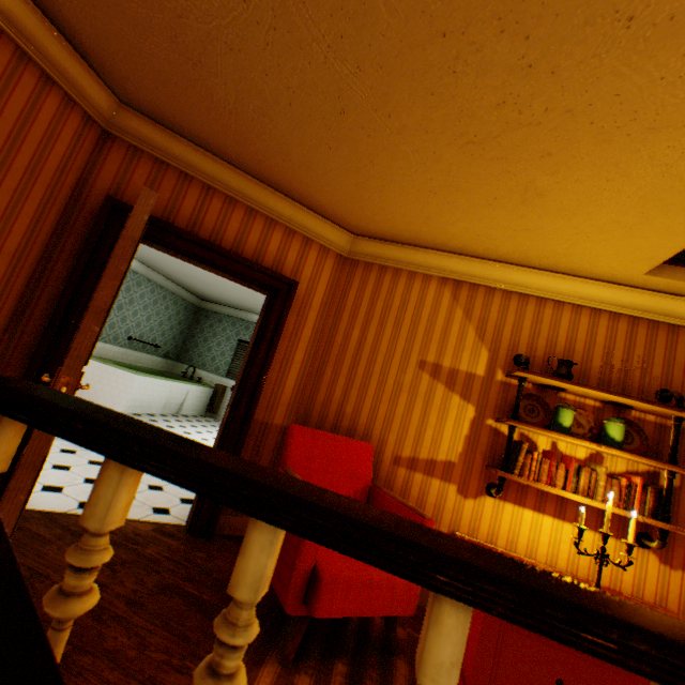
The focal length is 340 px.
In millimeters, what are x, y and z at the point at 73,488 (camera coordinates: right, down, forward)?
(-2453, 1331, 3121)

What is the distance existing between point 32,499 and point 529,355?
14.5 ft

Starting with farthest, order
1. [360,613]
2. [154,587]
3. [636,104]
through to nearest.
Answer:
[154,587] > [360,613] > [636,104]

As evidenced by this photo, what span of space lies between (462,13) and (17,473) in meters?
2.93

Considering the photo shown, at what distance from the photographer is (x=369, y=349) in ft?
11.5

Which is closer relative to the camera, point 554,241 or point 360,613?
point 360,613

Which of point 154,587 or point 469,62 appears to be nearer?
point 469,62

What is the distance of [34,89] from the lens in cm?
229

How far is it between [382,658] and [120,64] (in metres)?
4.27

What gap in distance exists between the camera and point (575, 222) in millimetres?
2539

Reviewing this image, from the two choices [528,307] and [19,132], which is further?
[528,307]

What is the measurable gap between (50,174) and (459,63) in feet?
9.29

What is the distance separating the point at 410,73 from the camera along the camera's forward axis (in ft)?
6.00

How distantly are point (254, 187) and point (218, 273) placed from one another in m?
0.88

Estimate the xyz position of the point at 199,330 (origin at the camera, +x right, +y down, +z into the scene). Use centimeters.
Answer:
(-433, -37, 1038)

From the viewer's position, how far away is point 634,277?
2.98 metres

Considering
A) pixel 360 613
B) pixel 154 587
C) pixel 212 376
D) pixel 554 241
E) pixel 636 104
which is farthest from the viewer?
pixel 212 376

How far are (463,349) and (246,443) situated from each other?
2288mm

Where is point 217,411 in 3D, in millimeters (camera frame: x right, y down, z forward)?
(-3461, 1916, 9508)

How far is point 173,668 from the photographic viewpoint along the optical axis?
1.65 metres

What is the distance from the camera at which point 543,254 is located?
304cm

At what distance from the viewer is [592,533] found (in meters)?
2.85

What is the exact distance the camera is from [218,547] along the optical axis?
2.88m
